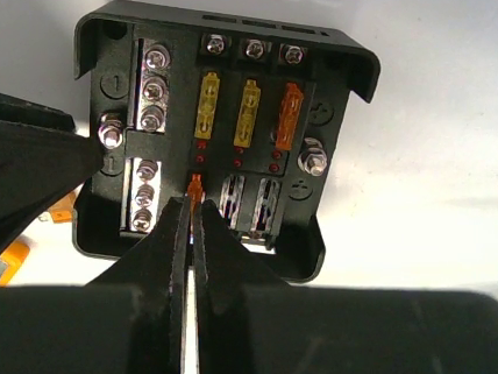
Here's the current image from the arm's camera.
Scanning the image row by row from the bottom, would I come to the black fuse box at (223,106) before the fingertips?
no
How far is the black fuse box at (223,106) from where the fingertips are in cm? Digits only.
4
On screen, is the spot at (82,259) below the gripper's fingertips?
yes
